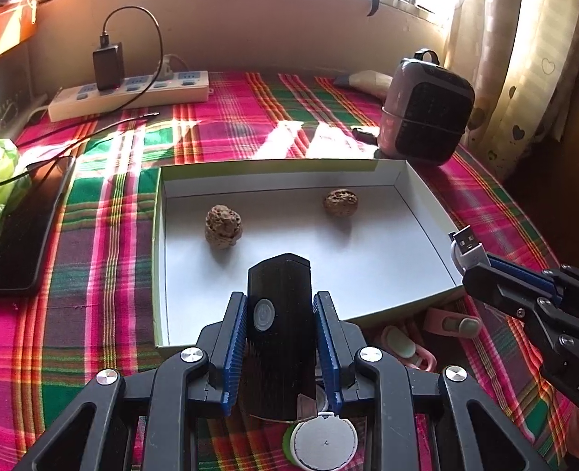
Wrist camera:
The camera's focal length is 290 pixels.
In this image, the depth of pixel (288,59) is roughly 49.7 cm.
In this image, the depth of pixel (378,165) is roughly 27.1 cm.
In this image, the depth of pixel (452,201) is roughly 31.6 cm.
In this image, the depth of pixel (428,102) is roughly 27.5 cm.
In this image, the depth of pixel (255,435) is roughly 13.3 cm.
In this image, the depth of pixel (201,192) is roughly 23.8 cm.
